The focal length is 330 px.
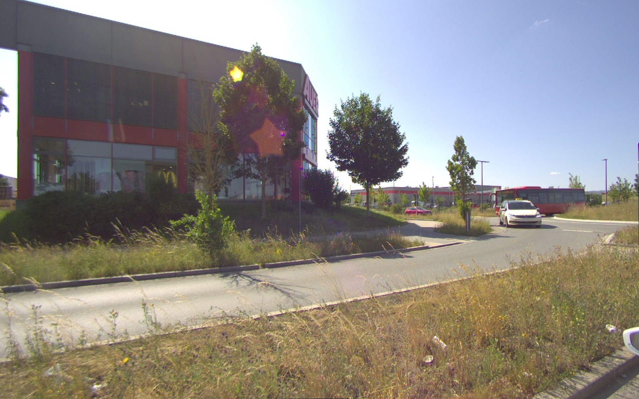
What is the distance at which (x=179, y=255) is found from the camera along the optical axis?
8.80 m

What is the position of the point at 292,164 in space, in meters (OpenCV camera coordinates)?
(-2.35, -2.85, 25.97)

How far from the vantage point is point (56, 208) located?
11.8 m

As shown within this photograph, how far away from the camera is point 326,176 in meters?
23.9

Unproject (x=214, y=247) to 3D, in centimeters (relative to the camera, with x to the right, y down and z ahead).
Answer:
(-312, 127, 953)

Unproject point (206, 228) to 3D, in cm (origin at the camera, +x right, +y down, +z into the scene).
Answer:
(-326, 72, 926)

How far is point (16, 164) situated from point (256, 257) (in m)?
17.5

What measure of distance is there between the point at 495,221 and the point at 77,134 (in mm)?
27183

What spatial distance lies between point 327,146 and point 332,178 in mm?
2462

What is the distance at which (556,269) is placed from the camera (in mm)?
5329

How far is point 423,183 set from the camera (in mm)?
74328

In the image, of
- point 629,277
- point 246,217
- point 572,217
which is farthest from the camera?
point 572,217

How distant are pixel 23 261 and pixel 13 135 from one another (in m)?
16.0

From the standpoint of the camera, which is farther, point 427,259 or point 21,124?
point 21,124

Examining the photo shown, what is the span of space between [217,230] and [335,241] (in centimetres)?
377

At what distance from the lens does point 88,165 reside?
2146 centimetres

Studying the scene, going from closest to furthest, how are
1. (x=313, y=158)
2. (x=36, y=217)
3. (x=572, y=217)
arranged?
1. (x=36, y=217)
2. (x=572, y=217)
3. (x=313, y=158)

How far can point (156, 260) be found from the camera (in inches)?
313

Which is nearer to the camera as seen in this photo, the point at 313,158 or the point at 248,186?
the point at 248,186

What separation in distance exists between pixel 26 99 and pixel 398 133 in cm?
2179

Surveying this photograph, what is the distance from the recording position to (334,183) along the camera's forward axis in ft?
80.5

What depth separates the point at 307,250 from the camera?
9.85 meters
